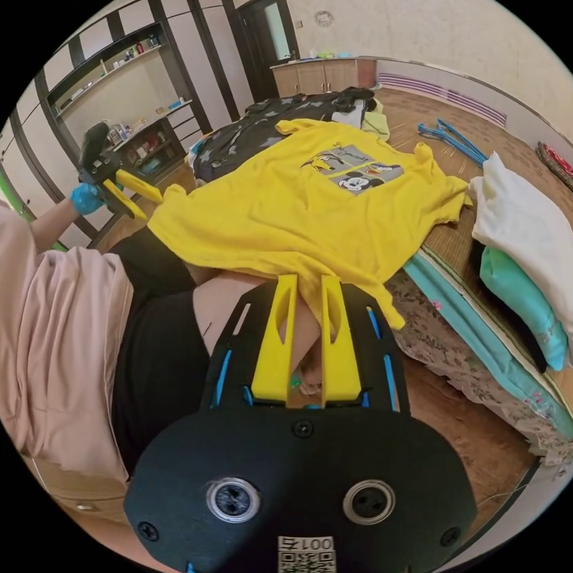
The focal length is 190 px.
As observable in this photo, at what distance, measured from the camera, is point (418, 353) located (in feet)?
1.309

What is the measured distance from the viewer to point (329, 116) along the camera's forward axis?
0.491 m

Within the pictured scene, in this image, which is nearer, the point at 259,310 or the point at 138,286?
the point at 259,310

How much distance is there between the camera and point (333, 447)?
0.131 feet

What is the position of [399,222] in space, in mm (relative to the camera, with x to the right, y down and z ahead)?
(187, -106, 268)

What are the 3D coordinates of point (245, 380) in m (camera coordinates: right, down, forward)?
(-0.015, 0.034, 0.064)

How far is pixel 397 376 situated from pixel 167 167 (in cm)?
348.1

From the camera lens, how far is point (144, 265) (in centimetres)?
26.7

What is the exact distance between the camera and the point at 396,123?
553 mm

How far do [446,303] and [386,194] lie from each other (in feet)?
0.725

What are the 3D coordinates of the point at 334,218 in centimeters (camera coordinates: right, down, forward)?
(7.1, -10.2, 26.8)

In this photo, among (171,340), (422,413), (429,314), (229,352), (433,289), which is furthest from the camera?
(422,413)

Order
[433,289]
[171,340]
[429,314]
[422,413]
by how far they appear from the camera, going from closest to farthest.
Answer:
[171,340] → [433,289] → [429,314] → [422,413]

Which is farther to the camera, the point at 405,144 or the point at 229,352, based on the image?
the point at 405,144

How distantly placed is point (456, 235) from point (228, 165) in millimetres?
626

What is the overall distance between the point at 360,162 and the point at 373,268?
30.8cm

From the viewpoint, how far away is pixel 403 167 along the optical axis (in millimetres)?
351

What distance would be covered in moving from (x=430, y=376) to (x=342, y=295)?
83.8 centimetres

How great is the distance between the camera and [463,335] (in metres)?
0.214

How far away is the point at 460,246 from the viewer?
25.1cm

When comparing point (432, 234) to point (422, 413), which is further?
point (422, 413)

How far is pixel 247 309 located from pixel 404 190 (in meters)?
0.387

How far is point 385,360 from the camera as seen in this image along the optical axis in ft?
0.216
